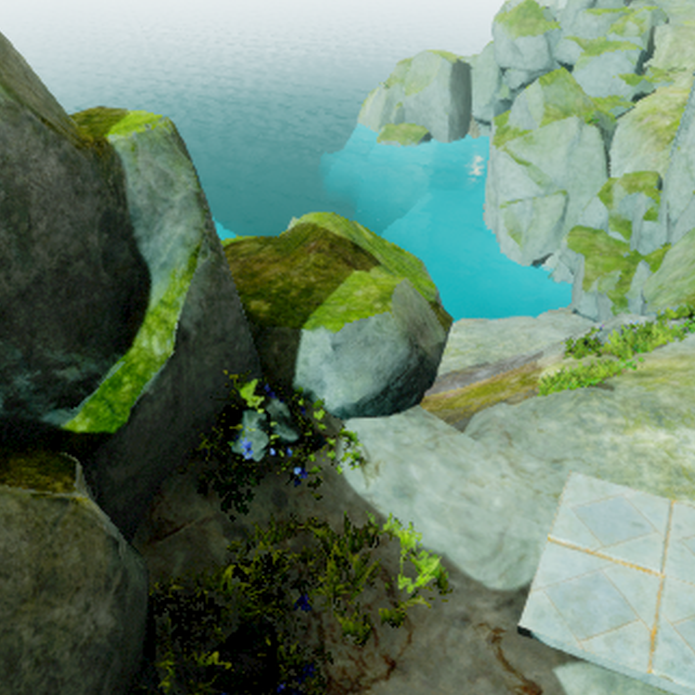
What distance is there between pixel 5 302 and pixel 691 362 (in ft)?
32.8

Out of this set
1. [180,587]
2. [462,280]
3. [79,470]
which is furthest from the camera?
[462,280]

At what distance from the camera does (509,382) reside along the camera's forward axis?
13.7m

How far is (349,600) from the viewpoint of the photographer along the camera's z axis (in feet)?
22.1

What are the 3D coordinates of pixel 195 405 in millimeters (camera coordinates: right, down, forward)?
(-1476, 570, 6906)

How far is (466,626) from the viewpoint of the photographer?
21.7ft

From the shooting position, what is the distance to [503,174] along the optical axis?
3192cm

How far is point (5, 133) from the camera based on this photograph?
527cm

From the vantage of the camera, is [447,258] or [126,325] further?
[447,258]

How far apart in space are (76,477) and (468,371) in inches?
680

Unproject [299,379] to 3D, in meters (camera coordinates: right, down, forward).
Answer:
(-0.53, 0.37, 7.99)

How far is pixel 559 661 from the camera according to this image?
6.31 metres

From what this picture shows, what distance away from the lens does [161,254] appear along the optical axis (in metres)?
6.50

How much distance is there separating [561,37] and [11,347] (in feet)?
156

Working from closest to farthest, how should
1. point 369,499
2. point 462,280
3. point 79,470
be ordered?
point 79,470
point 369,499
point 462,280

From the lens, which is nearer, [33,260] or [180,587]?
[33,260]

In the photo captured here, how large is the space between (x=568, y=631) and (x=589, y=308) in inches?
751

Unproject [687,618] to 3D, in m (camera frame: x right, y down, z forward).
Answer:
(3.21, 2.54, 6.44)

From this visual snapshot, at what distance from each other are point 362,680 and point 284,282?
465 cm

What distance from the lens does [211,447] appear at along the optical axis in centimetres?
718

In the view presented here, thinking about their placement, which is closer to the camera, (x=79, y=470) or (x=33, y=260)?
(x=79, y=470)

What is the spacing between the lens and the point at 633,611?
6591 mm

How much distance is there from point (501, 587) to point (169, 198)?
16.4ft
